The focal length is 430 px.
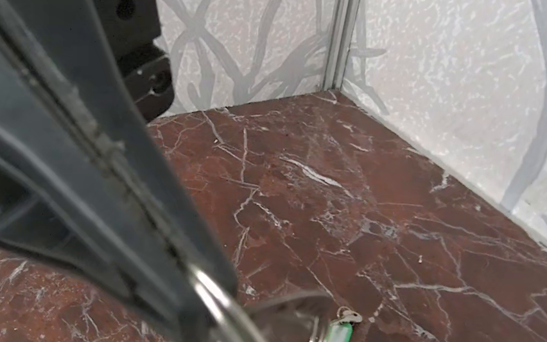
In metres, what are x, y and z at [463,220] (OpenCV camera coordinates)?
(0.230, 0.058, 0.594)

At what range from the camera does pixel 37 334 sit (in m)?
0.375

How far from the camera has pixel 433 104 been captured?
0.734 metres

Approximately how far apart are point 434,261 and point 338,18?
49.2 cm

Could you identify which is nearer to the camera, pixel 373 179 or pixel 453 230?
pixel 453 230

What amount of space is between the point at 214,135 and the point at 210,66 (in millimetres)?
162

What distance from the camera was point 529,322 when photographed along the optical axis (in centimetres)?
48.0

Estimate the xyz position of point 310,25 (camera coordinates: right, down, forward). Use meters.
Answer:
(0.061, -0.258, 0.844)

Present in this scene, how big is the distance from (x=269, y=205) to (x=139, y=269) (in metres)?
0.511

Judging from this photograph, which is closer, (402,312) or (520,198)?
(402,312)

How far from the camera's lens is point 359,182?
2.084 feet

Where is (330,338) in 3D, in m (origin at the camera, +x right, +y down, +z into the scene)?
(0.049, 0.145, 0.420)

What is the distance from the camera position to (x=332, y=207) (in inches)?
22.92

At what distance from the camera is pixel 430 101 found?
73.8cm

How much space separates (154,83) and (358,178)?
0.531 m

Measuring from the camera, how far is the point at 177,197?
0.063 m

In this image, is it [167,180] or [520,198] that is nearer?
[167,180]

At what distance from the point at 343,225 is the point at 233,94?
1.258 ft

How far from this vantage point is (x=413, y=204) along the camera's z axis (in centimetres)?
61.0

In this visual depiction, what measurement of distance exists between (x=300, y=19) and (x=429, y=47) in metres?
0.234

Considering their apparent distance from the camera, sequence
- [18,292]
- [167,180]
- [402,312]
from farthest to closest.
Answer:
[402,312] > [18,292] > [167,180]

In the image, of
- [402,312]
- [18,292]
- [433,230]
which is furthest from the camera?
[433,230]

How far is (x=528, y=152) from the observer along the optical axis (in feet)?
2.041
